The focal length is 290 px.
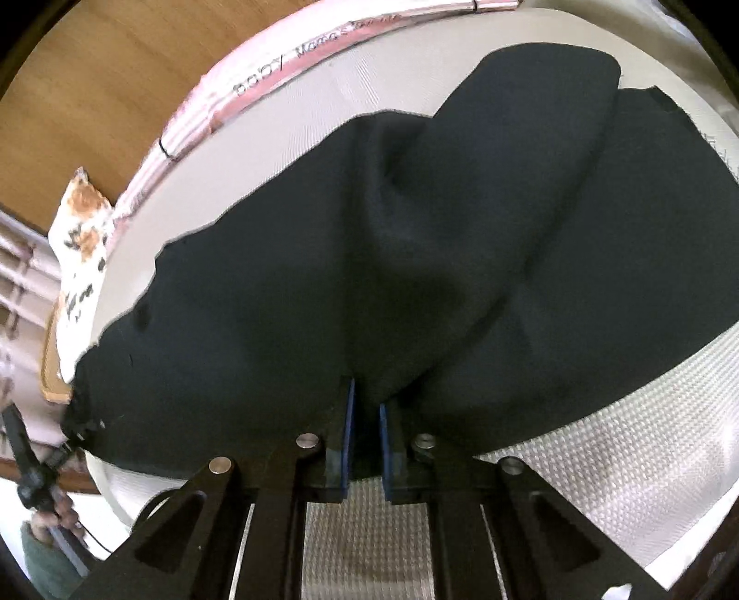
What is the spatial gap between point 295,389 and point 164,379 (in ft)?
0.48

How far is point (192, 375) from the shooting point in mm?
178

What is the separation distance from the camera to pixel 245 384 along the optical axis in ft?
0.51

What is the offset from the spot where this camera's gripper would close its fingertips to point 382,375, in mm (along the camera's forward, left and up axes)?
(-14, -5, 11)

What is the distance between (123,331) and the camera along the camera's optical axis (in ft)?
0.84

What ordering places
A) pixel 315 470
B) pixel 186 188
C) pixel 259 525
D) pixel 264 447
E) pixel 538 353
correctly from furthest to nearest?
pixel 186 188
pixel 264 447
pixel 538 353
pixel 315 470
pixel 259 525

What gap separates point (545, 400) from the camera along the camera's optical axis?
0.09 metres

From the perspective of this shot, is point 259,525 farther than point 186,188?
No

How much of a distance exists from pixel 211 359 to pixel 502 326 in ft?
0.58

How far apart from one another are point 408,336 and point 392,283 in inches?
0.94

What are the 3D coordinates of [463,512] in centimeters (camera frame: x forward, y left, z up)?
(5.0, -2.1, -4.4)

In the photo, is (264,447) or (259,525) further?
(264,447)

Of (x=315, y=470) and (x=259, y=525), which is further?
(x=315, y=470)

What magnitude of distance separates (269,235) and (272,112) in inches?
9.61

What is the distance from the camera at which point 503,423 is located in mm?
93

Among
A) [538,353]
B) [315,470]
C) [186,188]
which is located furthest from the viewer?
[186,188]

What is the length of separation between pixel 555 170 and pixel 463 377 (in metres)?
0.11

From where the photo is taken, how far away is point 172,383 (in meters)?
0.19

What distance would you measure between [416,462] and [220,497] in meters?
0.05

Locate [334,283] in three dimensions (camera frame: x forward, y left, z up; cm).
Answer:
(14.0, 1.7, 1.5)

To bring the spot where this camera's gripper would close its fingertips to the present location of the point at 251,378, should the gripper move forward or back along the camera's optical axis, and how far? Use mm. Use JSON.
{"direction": "forward", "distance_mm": 25}

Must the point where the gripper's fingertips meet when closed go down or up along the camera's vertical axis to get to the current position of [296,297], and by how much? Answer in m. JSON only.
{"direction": "up", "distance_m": 0.045}

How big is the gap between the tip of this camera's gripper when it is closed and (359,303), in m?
0.04

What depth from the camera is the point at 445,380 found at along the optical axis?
108 mm

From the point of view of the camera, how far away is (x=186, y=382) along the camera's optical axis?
180 mm

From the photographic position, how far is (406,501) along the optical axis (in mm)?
63

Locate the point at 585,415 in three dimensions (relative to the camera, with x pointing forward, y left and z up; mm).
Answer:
(80, -83, -39)
